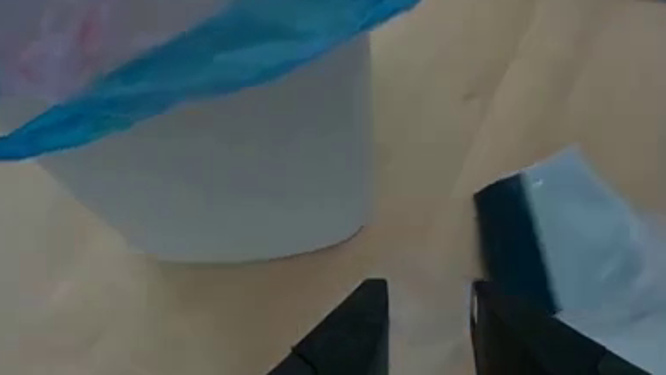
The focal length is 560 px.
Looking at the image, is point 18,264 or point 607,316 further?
point 18,264

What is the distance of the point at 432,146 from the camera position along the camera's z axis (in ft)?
1.09

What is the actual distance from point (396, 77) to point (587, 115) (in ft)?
0.40

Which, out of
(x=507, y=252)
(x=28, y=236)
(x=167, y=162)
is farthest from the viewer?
(x=28, y=236)

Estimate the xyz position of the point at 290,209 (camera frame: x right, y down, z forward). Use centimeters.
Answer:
(-1.9, 1.0, 25.9)

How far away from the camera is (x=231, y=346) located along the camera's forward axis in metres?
0.28

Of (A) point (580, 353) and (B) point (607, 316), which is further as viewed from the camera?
(B) point (607, 316)

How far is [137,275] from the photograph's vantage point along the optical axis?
0.31m

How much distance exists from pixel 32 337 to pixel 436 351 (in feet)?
0.68

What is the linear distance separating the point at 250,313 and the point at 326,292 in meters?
0.04

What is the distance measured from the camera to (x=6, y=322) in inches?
12.07

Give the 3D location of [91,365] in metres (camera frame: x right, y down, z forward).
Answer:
(-0.119, 0.088, 0.285)

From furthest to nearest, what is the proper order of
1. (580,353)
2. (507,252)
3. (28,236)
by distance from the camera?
(28,236)
(507,252)
(580,353)

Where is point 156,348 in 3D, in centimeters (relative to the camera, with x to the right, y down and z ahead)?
(-8.7, 8.0, 28.5)

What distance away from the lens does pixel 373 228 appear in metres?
0.30

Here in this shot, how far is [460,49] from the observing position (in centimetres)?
37.5

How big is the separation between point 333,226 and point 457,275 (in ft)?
0.22

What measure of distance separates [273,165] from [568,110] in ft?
0.66

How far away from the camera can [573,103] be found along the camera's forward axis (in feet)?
1.10

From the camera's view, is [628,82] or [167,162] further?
[628,82]

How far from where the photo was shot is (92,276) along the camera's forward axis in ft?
1.03

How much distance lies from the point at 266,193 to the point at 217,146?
4.0 cm

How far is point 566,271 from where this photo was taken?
24.7 cm
